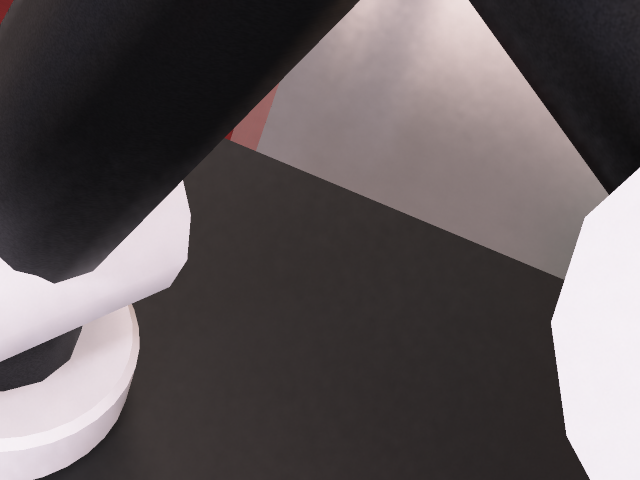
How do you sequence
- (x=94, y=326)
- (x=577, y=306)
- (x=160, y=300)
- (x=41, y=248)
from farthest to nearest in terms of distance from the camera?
(x=160, y=300) > (x=94, y=326) > (x=41, y=248) > (x=577, y=306)

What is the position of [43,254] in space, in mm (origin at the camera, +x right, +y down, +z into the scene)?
(-101, 5, 400)

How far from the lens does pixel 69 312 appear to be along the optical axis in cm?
44.2

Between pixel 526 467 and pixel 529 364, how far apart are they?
0.246 feet

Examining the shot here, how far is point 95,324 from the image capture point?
0.52 m

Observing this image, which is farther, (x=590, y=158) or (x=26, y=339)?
(x=26, y=339)

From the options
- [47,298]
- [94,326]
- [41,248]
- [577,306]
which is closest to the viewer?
[577,306]

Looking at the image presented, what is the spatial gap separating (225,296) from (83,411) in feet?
0.46

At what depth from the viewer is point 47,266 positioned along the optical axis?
410mm

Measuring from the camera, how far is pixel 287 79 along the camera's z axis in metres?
1.97

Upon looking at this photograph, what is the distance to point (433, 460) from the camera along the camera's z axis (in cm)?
57.1

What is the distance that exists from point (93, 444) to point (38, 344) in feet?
0.25

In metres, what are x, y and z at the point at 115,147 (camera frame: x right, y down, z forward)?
(-0.062, -0.028, 0.333)

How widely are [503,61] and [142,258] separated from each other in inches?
73.68

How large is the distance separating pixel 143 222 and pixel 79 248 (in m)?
0.05

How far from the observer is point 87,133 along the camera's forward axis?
13.06 inches

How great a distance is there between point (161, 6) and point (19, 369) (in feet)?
0.80

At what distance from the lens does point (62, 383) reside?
493 millimetres

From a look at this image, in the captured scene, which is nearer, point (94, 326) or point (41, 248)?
point (41, 248)

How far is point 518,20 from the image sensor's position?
0.21m

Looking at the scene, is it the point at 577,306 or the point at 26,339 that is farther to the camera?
the point at 26,339

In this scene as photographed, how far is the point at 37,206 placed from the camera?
372 millimetres

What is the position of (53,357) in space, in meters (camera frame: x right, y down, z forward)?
(-0.118, 0.052, 0.485)
